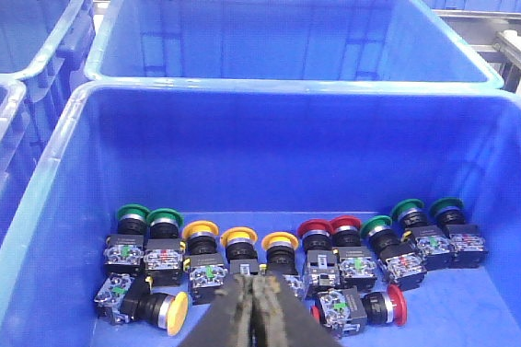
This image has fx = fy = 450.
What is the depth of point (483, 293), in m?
0.46
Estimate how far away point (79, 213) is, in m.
0.37
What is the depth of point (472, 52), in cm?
52.3
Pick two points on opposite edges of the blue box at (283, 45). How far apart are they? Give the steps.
Physical size: about 42.5 cm
Edge pixels: (93, 45), (466, 45)
Size in the image = 466 - 93 = 373 px
